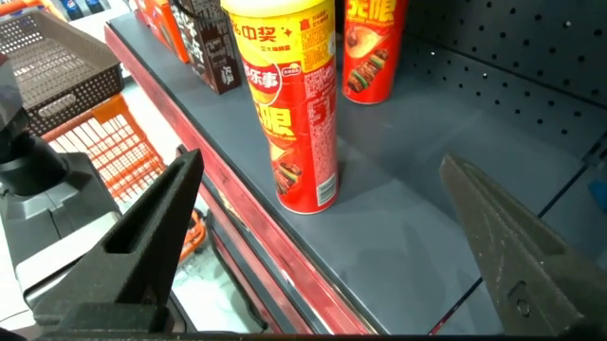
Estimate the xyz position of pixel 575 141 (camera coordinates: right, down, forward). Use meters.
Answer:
(0.288, -0.032, 0.331)

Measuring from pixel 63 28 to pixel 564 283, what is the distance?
114.0 centimetres

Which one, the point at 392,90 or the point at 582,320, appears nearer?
the point at 582,320

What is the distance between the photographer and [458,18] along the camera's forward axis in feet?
1.207

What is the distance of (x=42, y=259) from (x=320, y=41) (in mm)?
491

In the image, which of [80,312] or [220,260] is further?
[220,260]

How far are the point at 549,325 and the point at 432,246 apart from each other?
0.754 feet

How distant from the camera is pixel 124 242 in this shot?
0.081 metres

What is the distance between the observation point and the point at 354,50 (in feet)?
1.245

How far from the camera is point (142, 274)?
0.075 metres

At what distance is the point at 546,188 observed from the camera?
12.35 inches

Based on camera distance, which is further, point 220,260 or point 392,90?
point 220,260

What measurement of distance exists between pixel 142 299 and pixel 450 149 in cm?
35.6

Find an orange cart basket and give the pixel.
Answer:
(104, 162)

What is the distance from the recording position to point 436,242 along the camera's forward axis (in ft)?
0.952

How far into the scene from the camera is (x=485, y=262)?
0.094 metres

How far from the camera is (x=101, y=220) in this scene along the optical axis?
475 mm

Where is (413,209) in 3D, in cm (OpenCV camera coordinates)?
(10.9, 3.9, 31.4)
